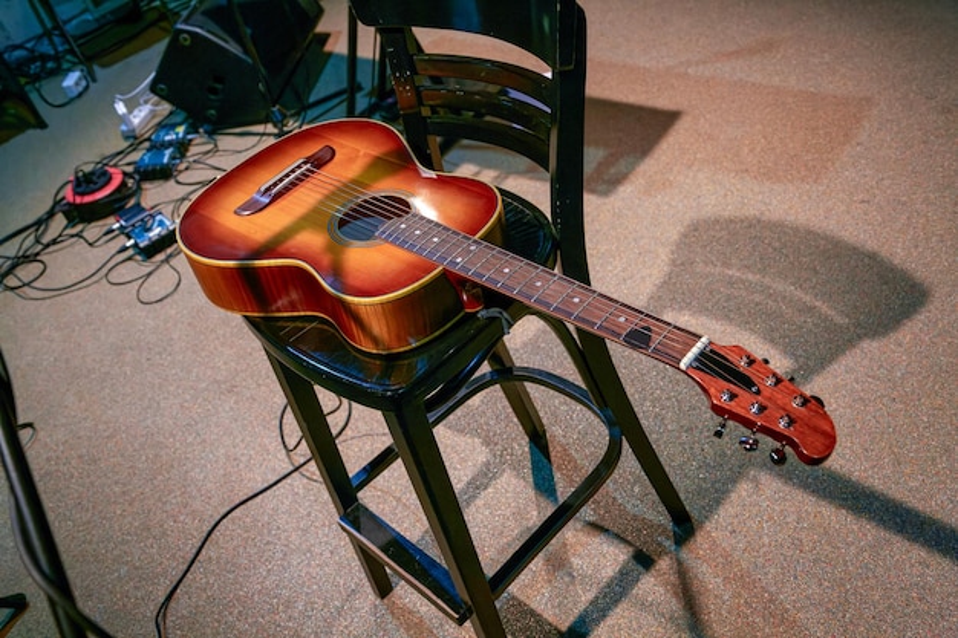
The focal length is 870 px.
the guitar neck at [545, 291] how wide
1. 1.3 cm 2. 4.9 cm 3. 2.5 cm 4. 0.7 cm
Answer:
2
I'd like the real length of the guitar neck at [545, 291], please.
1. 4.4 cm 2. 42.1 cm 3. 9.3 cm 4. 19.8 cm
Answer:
2
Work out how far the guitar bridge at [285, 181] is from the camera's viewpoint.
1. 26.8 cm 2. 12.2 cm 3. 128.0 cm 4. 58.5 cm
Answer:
3
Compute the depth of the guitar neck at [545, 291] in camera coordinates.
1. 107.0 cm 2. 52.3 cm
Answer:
1
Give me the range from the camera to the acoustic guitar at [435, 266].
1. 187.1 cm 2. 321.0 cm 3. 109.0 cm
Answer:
3
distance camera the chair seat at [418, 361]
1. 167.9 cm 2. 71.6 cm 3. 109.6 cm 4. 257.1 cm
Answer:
3
